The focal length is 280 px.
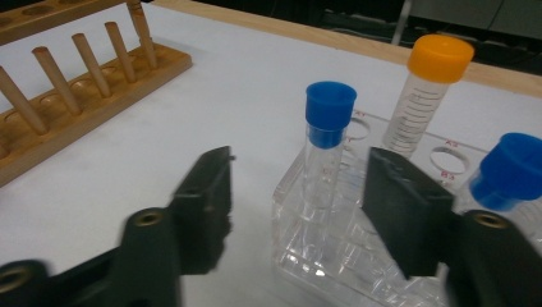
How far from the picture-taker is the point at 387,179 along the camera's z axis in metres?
0.082

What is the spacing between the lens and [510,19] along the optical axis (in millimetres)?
1265

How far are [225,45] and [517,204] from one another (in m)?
0.355

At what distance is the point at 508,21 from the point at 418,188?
1.714 m

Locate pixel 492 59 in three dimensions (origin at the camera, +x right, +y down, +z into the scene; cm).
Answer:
(127.7, -53.8, 158.5)

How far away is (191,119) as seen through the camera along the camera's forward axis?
10.36 inches

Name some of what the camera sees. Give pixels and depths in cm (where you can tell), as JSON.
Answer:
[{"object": "orange-capped tube", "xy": [427, 92], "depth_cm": 11.2}, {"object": "clear acrylic tube rack", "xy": [332, 250]}]

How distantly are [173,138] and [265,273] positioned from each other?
14.2 centimetres

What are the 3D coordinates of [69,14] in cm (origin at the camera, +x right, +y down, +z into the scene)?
(-16.8, -11.6, 23.1)

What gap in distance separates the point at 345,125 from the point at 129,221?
0.071m

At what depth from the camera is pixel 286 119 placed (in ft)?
0.864

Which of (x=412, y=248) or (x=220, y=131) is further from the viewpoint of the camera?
(x=220, y=131)

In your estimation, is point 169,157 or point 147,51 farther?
point 147,51

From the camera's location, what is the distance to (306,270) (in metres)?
0.164

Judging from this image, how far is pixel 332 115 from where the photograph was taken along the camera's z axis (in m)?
0.090

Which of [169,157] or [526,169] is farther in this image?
[169,157]

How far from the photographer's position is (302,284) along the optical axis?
0.160 metres

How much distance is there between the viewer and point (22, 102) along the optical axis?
20.6 cm
